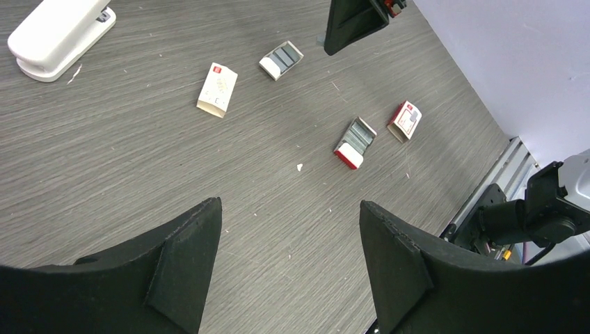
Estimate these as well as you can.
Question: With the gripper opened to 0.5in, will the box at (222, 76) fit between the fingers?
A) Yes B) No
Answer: B) No

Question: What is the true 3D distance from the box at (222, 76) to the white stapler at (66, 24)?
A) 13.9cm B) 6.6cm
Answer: A) 13.9cm

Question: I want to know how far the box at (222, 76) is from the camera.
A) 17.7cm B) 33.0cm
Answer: B) 33.0cm

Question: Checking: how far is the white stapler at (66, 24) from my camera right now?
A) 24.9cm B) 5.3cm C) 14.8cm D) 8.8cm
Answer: A) 24.9cm

